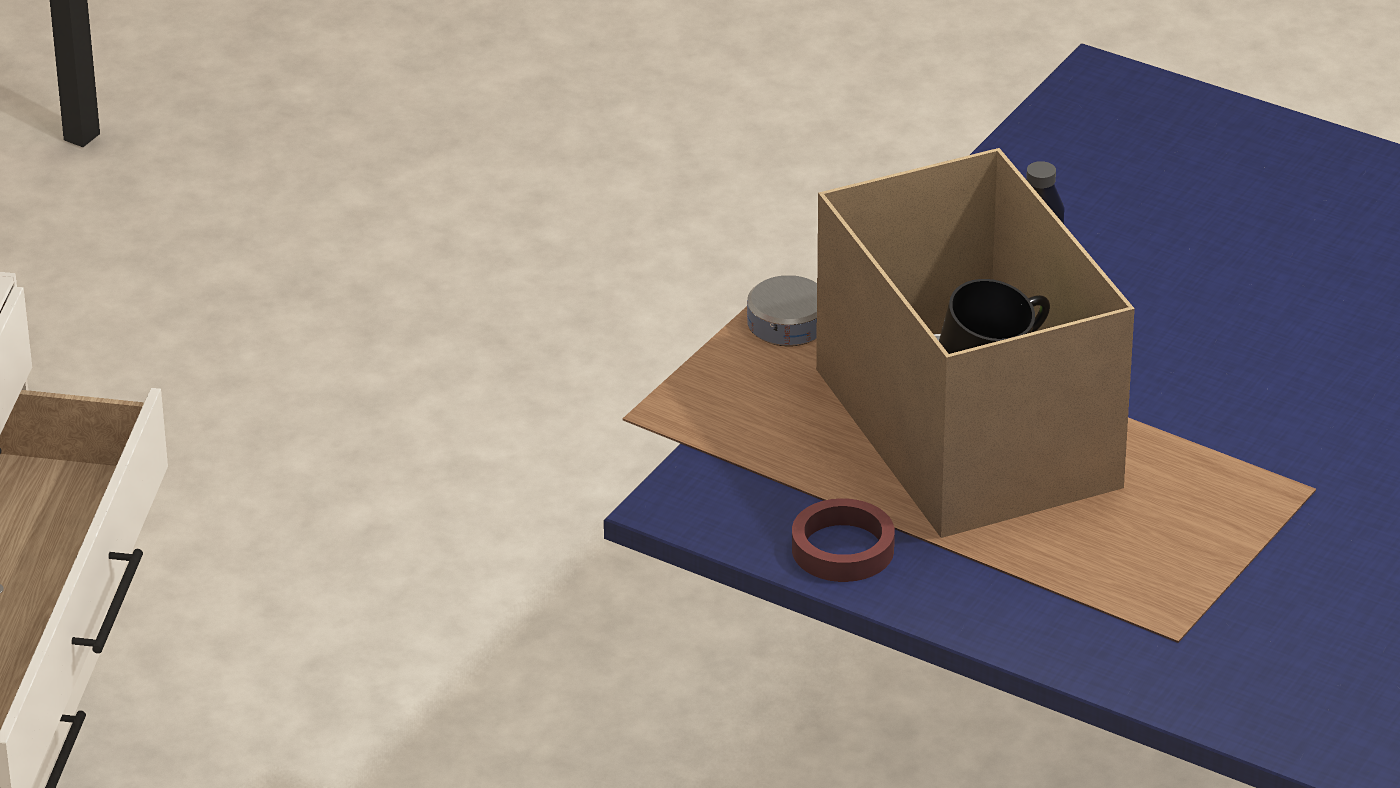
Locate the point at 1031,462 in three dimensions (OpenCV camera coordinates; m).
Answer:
(0.324, 0.067, 4.773)

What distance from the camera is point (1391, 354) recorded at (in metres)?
5.023

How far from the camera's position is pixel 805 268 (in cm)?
653.7

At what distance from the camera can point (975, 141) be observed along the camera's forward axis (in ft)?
22.231

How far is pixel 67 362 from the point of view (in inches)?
251.08

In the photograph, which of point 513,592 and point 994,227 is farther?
point 513,592

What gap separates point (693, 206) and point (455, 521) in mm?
747

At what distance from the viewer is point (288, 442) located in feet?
20.467

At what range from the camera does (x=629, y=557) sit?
6.049 meters

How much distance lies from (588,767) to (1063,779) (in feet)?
1.825

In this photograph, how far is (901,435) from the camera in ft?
15.803

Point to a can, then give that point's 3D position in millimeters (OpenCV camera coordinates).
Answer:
[783, 310], at (86, -86, 5026)

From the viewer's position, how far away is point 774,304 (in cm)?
503.5

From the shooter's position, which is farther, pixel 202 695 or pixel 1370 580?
pixel 202 695

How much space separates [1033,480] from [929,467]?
10.6cm

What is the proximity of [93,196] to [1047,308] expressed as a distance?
7.310ft

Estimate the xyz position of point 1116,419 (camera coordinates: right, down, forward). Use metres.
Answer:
(0.408, 0.025, 4.786)

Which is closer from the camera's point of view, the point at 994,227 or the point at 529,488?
the point at 994,227
